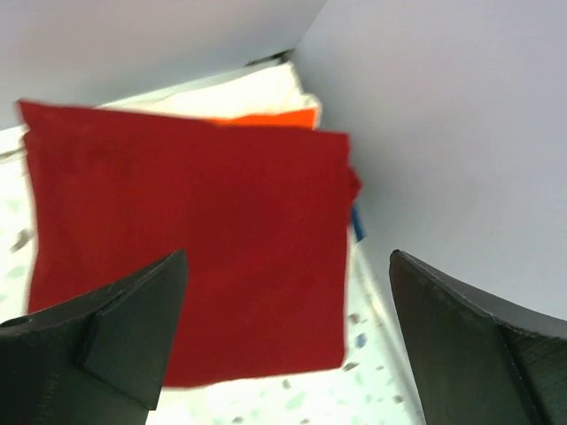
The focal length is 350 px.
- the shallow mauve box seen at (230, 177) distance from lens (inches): no shallow mauve box in view
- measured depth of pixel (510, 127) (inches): 9.2
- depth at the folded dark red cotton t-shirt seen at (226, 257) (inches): 11.3
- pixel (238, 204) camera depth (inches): 11.5
